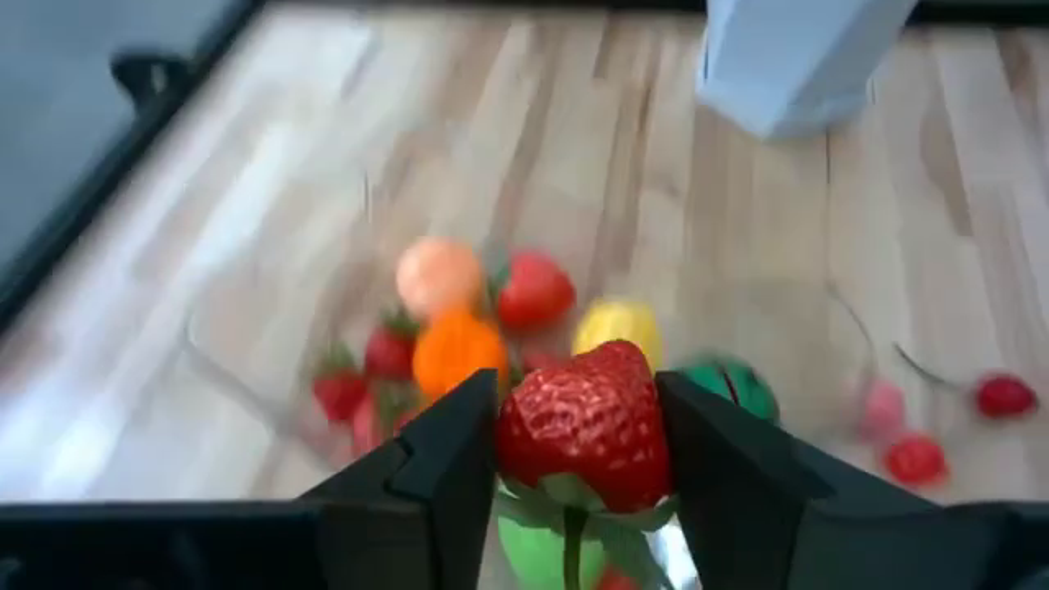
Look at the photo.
The smaller strawberry at [390, 343] width? Answer: approximately 2.6 cm
length the smaller strawberry at [390, 343] please Answer: approximately 3.8 cm
For this image, determine the depth of the smaller strawberry at [390, 343]. Answer: approximately 29.7 cm
